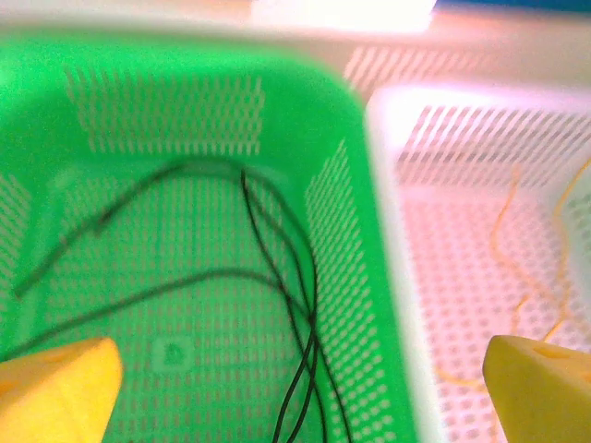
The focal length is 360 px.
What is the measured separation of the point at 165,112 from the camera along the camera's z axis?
0.870 feet

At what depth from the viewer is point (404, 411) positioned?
0.17m

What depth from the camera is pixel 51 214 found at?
269 millimetres

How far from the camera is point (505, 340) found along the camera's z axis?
0.282ft

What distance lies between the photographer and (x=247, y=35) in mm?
257

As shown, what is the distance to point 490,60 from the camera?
30.7 cm

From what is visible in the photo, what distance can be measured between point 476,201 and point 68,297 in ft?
1.14

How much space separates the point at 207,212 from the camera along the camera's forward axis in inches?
11.52

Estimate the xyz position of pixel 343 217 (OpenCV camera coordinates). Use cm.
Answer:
(3.2, -0.2, 24.2)

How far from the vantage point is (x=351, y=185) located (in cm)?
23.6

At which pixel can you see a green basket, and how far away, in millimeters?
(166, 120), 272 millimeters

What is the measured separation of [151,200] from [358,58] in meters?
0.20

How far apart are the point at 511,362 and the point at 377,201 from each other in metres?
0.13

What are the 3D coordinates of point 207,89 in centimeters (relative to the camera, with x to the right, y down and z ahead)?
(-6.2, -9.2, 25.3)

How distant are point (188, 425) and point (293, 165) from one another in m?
0.20

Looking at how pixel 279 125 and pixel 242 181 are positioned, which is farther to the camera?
pixel 242 181

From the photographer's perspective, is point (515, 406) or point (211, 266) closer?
point (515, 406)

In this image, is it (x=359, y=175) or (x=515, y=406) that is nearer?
(x=515, y=406)
